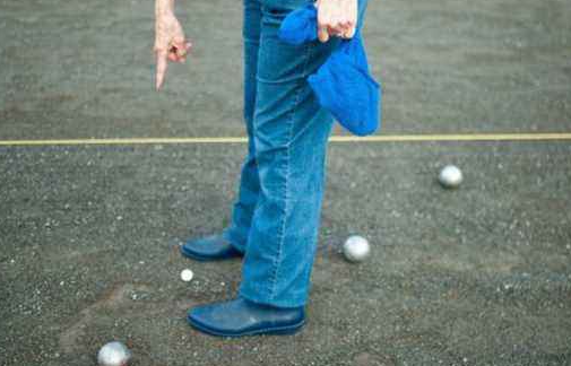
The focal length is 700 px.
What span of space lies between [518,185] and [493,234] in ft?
1.74

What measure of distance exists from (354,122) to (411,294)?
1131 millimetres

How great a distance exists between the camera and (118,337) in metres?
2.76

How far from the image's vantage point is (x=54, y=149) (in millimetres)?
3947

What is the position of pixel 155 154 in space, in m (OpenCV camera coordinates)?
(-0.73, -0.16, 3.97)

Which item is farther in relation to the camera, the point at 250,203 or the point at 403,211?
the point at 403,211

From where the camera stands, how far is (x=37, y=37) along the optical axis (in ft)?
17.3

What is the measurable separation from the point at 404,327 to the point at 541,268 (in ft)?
2.69

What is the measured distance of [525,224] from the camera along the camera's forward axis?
3.54m

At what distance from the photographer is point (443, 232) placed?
3463 millimetres

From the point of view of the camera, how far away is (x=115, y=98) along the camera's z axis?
4.51 m

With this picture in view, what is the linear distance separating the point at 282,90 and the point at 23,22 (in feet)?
12.8

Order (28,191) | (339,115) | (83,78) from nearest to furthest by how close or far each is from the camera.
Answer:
(339,115) → (28,191) → (83,78)

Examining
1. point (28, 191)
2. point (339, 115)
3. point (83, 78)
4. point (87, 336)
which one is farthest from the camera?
point (83, 78)

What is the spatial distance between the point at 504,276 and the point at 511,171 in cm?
98

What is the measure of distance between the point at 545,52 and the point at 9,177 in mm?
4106

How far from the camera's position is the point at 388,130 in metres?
4.33

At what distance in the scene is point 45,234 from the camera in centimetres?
331

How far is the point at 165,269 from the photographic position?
3.14 meters

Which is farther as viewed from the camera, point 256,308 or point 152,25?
point 152,25

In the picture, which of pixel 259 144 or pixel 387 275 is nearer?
pixel 259 144

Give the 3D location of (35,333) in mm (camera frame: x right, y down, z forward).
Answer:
(-962, 580, 2755)

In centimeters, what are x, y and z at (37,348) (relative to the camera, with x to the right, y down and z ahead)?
(-93, 62, 269)
